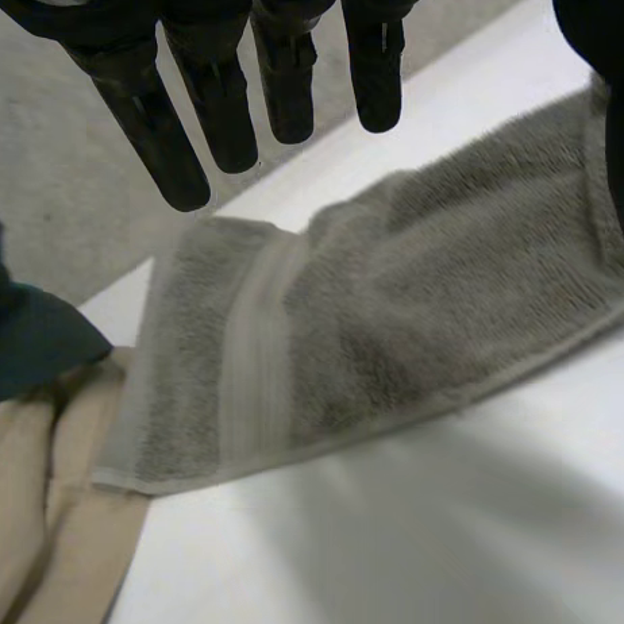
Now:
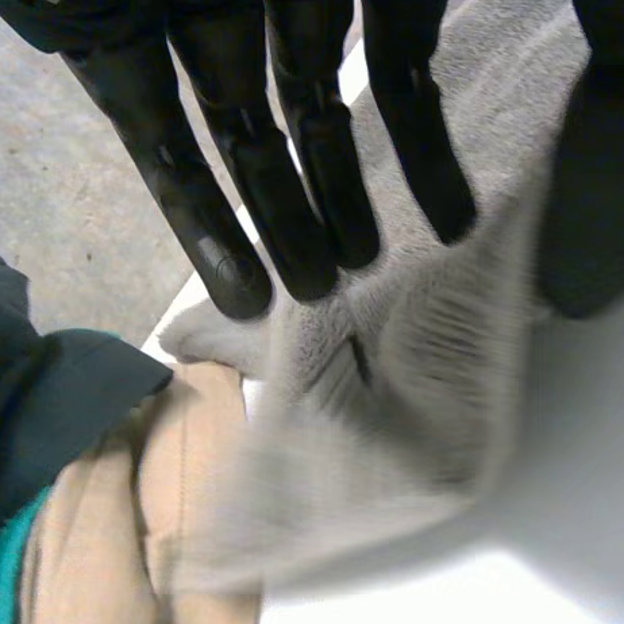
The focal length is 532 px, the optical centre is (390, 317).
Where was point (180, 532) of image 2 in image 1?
[83, 484]
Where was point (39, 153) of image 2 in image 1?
[34, 111]
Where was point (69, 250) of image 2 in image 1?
[30, 204]
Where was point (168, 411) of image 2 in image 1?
[95, 384]
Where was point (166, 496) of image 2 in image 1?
[78, 451]
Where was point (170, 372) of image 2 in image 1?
[110, 348]
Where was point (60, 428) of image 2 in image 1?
[5, 369]
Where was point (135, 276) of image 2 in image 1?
[85, 248]
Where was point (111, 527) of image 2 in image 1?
[25, 463]
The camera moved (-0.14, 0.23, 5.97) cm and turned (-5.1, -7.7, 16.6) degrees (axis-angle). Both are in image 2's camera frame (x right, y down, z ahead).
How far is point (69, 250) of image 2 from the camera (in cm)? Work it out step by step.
Same point in image 1: (30, 204)
Lens distortion: small
With the camera's turn undone = (30, 204) rotated by (5.1, 7.7, -16.6) degrees = (99, 257)
Shift in x = 99 - 69 = 30 px
Pixels from centre = 99 - 390 = -291 px
Depth = (focal length × move right - pixels from centre × move ahead) / shift = (532 × (-0.14) - (-291) × 5.97) / 30 = (-74.48 - (-1737.27)) / 30 = 1662.79 / 30 = 55.4 cm
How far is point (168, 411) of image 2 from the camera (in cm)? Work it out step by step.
Same point in image 1: (95, 384)
Lens distortion: small
With the camera's turn undone = (95, 384) rotated by (5.1, 7.7, -16.6) degrees = (207, 400)
Shift in x = 207 - 168 = 39 px
Pixels from centre = 207 - 390 = -183 px
Depth = (focal length × move right - pixels from centre × move ahead) / shift = (532 × (-0.14) - (-183) × 5.97) / 39 = (-74.48 - (-1092.51)) / 39 = 1018.03 / 39 = 26.1 cm
